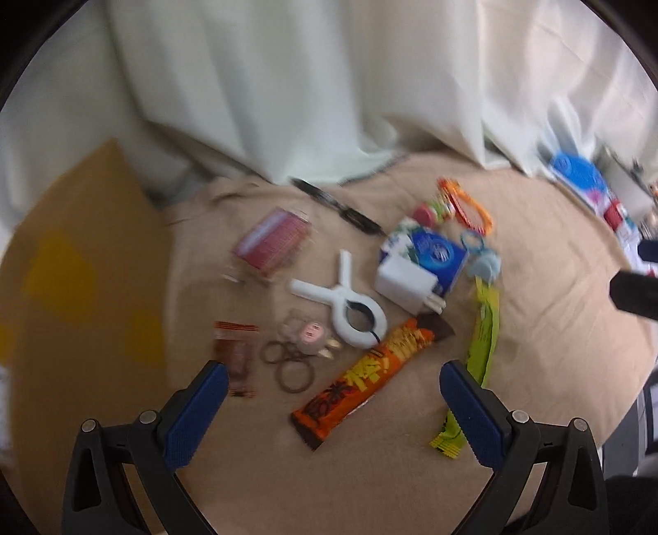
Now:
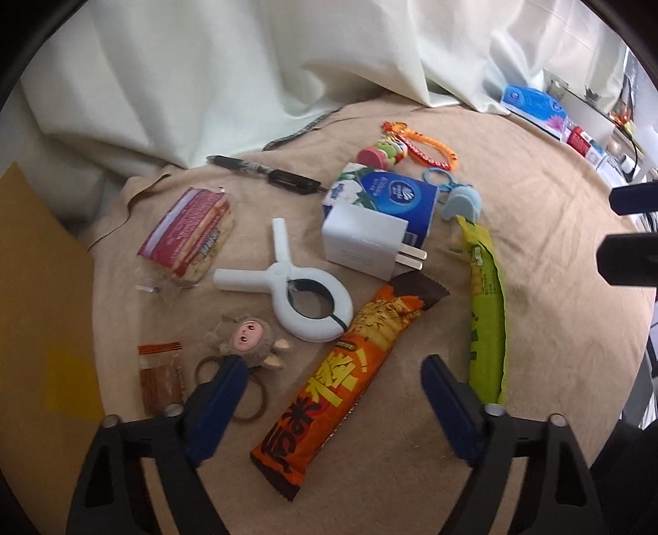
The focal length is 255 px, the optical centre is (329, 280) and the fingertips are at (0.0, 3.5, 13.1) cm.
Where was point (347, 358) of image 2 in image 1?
[376, 362]
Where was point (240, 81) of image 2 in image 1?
[326, 117]
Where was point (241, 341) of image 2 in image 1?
[307, 335]
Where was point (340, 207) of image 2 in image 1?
[394, 256]
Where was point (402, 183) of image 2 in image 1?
[442, 244]
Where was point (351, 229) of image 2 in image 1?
[398, 275]
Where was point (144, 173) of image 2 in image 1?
[232, 176]
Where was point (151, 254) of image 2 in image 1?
[245, 256]
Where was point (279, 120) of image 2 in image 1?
[354, 156]
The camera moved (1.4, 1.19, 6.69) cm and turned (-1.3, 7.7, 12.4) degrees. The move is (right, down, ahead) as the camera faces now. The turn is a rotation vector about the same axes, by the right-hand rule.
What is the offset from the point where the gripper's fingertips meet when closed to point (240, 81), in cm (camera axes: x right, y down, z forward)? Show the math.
Same point in image 1: (326, 117)
Lens distortion: too large to triangulate
Depth by eye ≈ 18.7 cm
Right of the camera ≈ -9.0 cm
Down from the camera ≈ -20.2 cm
From the fingertips = (right, down, depth) - fingertips = (-9.0, -20.2, 18.7) - (0.0, 3.5, 13.1) = (-9.0, -23.7, 5.6) cm
If I closed now, would that point be between the fingertips? no
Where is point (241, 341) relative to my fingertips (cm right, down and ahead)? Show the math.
Same point in image 1: (307, 335)
Lens distortion: too large to triangulate
Depth by eye ≈ 13.7 cm
Right of the camera ≈ -5.1 cm
Down from the camera ≈ 3.5 cm
From the fingertips = (right, down, depth) - fingertips = (-5.1, 3.5, 13.7) - (0.0, 3.5, 13.1) = (-5.1, 0.0, 0.6) cm
If I closed now, would that point be between the fingertips? no
